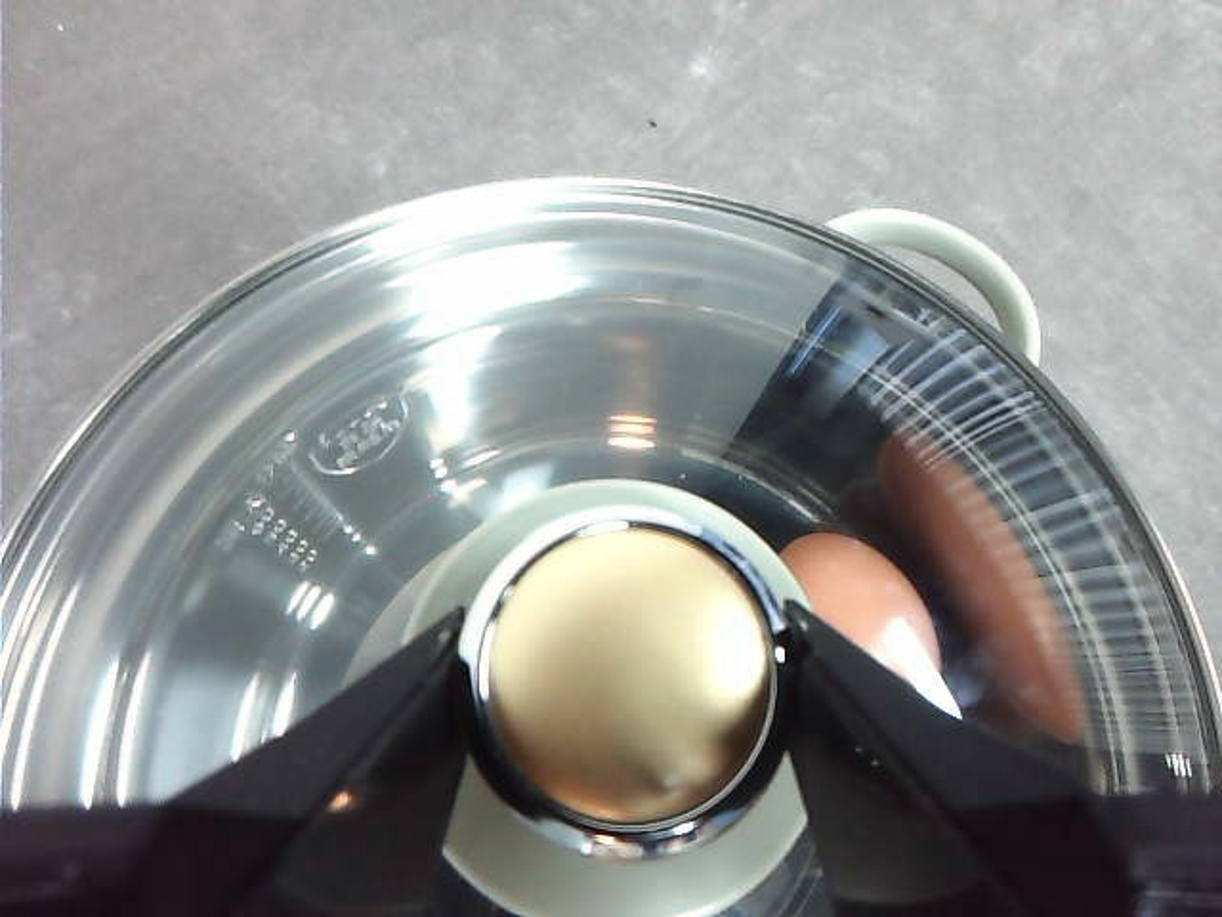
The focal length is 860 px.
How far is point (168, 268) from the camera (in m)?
0.357
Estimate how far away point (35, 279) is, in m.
0.355
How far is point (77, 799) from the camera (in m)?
0.173
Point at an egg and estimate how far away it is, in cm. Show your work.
Position in the image: (863, 597)
Edges: (794, 543), (940, 654)
Size in pixels = sqrt((940 - 794)**2 + (654 - 543)**2) = 183 px
Physical size ~ 4.9 cm
Depth = focal length * physical size / size in pixels = 860 * 4.9 / 183 = 23.0 cm
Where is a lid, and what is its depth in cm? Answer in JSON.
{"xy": [380, 438], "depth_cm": 21.8}
